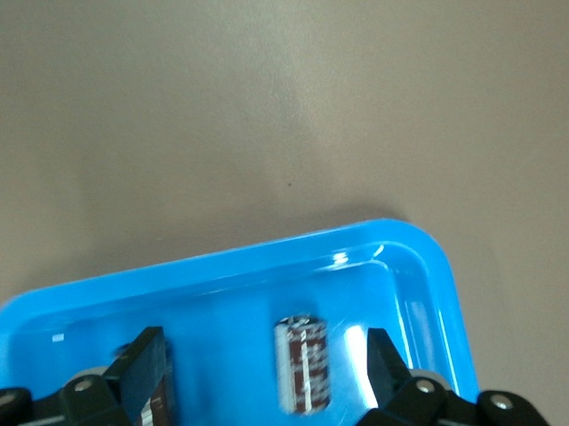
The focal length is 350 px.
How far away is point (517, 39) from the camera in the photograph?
0.222 m

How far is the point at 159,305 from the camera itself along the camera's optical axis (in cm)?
21.5

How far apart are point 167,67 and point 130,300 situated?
150mm

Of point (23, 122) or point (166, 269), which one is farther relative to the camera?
point (23, 122)

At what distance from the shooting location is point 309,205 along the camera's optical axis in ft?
0.718

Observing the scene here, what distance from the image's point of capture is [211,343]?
21.4 cm

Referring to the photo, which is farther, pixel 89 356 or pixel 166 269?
pixel 89 356

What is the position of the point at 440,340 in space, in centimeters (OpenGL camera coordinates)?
(8.2, -6.6, -18.4)

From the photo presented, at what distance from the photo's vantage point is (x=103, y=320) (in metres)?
0.215

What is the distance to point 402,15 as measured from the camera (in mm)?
225

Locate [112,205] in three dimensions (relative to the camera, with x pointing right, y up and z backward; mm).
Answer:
(-113, 7, -221)

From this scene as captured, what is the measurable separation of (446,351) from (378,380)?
0.234ft

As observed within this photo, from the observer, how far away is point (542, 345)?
0.694 ft

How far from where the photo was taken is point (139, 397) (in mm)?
126

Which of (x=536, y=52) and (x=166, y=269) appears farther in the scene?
(x=536, y=52)

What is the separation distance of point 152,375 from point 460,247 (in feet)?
0.612

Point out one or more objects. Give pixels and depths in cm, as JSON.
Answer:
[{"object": "cylindrical electrolytic capacitor", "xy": [303, 363], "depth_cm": 18.1}]

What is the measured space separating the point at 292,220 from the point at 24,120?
0.621 feet
